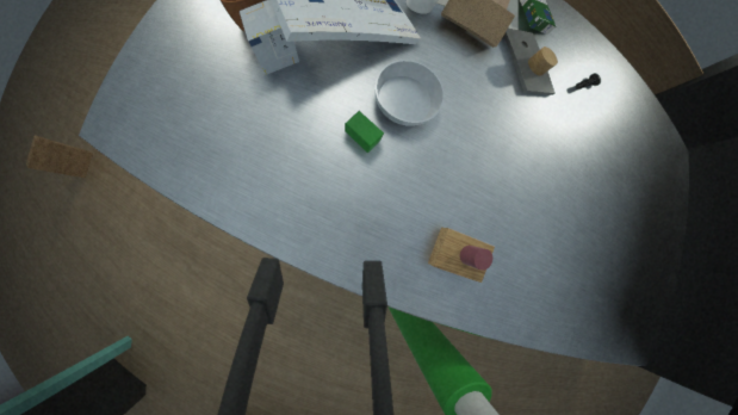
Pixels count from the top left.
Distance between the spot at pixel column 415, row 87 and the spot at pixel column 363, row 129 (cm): 12.0
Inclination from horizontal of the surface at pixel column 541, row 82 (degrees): 0
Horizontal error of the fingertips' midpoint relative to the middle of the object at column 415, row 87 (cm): 21.2
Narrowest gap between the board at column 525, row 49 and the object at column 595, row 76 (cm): 8.1
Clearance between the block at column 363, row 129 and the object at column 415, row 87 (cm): 2.4
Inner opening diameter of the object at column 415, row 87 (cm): 9.3
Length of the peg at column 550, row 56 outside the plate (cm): 4.4
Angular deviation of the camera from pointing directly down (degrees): 6
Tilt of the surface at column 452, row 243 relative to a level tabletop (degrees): 0
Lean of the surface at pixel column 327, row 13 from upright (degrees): 64
